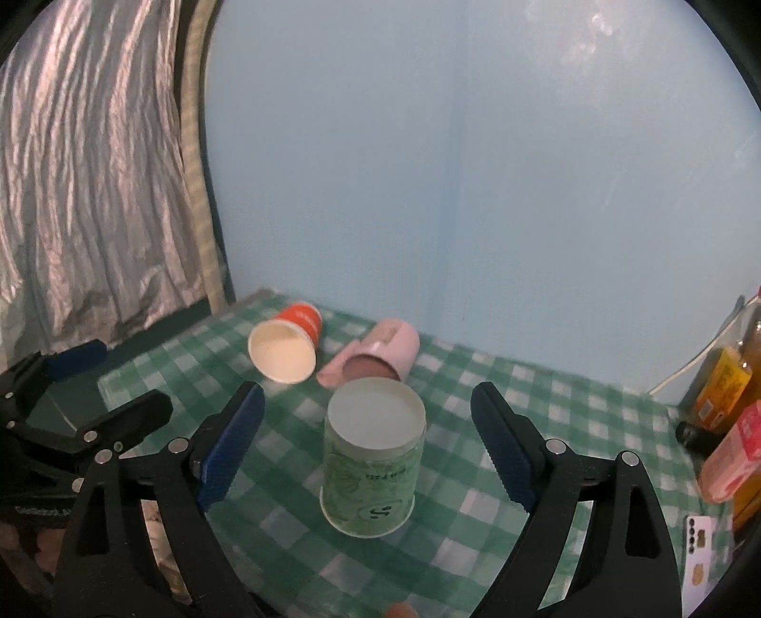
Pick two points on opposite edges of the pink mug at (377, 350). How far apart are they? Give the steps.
Physical span: about 11.4 cm
Endpoints: (335, 355), (419, 347)
Span in pixels = sqrt((419 - 335)^2 + (355 - 347)^2) = 84 px
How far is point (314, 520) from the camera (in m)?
0.20
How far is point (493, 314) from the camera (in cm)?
41.2
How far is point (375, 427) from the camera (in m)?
0.15
